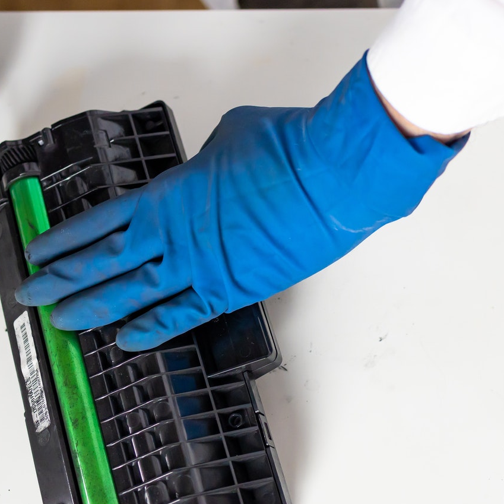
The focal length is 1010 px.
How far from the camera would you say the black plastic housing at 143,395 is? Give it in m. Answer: Approx. 0.612 m.
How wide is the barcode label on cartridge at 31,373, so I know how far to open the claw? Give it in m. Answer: Approx. 0.012 m.
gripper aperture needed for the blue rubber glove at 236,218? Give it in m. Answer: Approx. 0.099 m.
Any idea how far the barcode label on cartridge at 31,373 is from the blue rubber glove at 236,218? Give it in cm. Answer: Approx. 16.3 cm.
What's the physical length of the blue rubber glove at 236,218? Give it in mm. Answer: Approx. 287 mm.
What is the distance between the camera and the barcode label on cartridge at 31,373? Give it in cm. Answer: Approx. 63.2 cm.
